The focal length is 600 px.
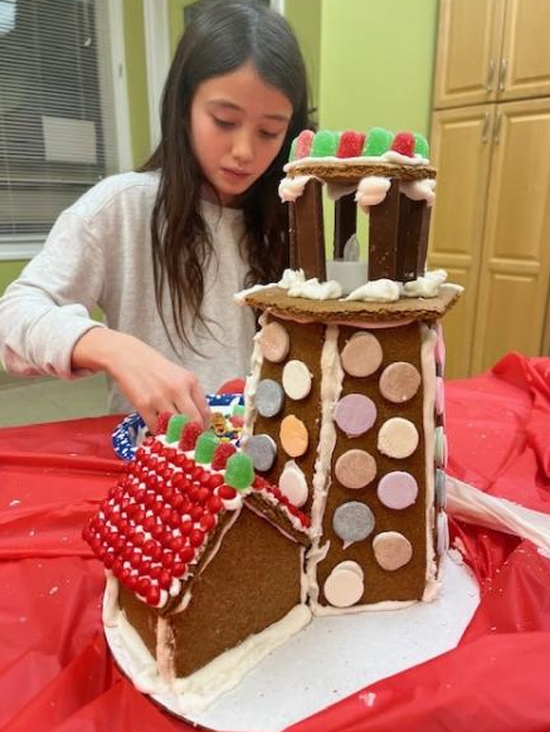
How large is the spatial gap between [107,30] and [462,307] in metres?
2.27

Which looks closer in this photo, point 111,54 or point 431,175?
point 431,175

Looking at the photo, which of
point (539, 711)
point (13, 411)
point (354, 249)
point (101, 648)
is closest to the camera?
point (539, 711)

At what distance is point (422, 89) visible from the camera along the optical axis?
2.47m

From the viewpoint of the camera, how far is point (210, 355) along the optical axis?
1.21m

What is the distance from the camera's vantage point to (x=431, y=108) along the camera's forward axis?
2.49 m

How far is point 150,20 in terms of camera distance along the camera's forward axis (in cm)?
305

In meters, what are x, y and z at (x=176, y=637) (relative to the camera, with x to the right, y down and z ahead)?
(-0.08, 0.22, 0.48)

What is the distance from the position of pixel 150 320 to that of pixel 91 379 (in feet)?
6.65

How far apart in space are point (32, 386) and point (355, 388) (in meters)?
2.77

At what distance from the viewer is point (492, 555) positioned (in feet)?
2.28

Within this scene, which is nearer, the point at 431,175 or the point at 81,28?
the point at 431,175

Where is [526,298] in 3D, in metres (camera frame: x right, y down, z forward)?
(0.98, -0.26, 2.33)

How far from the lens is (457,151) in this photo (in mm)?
2425

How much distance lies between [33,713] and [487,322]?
2.32 meters

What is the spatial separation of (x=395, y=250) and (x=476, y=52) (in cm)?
220

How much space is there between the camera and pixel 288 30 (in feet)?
3.26

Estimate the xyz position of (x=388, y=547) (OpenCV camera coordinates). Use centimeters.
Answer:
(11, 17, 57)

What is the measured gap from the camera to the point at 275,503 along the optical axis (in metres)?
0.52

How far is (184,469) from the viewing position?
512mm

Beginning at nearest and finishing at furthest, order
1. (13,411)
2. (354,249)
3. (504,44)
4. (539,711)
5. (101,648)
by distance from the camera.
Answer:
1. (539,711)
2. (101,648)
3. (354,249)
4. (504,44)
5. (13,411)

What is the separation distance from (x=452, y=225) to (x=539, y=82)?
60 cm

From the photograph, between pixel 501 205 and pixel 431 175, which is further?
pixel 501 205
